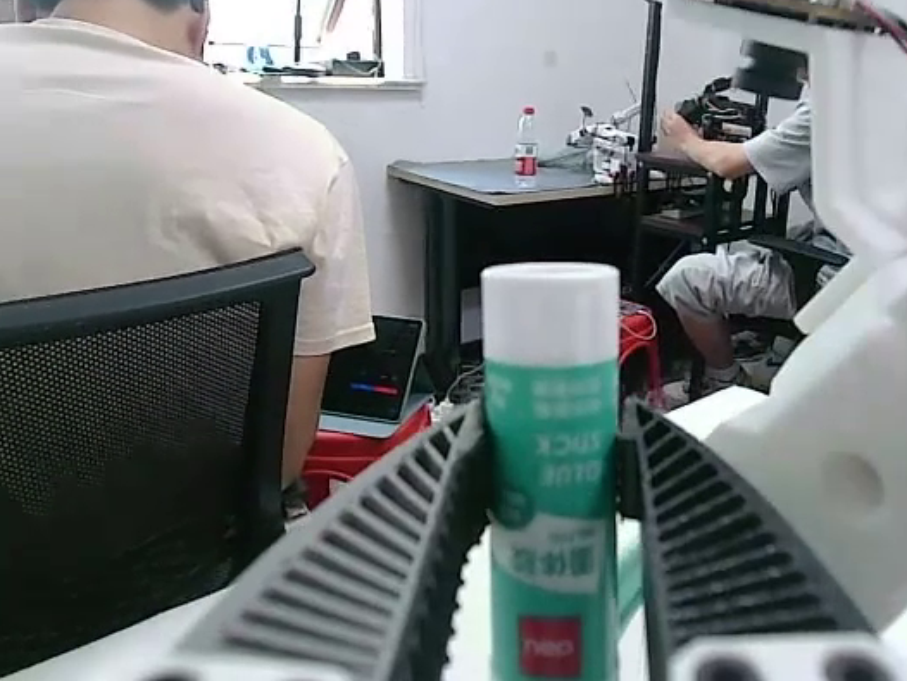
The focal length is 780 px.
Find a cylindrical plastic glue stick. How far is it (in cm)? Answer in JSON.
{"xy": [550, 493], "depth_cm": 11.2}
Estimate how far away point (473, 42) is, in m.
2.377
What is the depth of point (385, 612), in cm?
8.2
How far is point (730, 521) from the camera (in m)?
0.092
